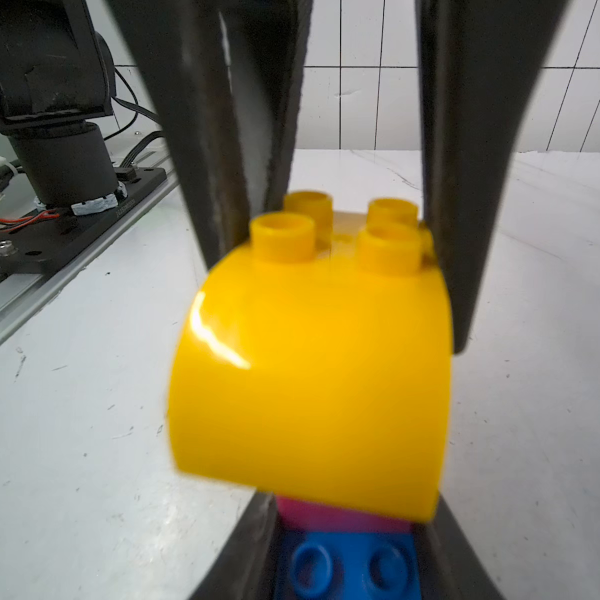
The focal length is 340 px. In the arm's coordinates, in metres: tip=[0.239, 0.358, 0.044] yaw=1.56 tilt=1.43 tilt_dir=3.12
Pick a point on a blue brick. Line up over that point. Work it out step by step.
Blue brick: pixel (344, 566)
Going straight down, the gripper lands at: (346, 491)
Offset right in the picture ≈ -0.002 m
Offset up in the picture ≈ -0.022 m
Picture right, in the arm's axes = (cos(yaw), sin(yaw)) = (cos(1.56), sin(1.56)) = (0.011, 1.000)
Picture up, in the arm's axes = (-sin(yaw), cos(yaw)) = (-1.000, 0.011)
Move = offset right * picture right + offset up * picture up = -0.002 * (0.011, 1.000) + (-0.022) * (-1.000, 0.011) = (0.022, -0.002) m
New position = tip + move = (0.239, 0.358) + (0.022, -0.002) = (0.261, 0.356) m
Length of the move = sqrt(0.022^2 + (-0.002)^2) = 0.022 m
Lined up before moving (within 0.02 m)? 0.022 >= 0.02, so no
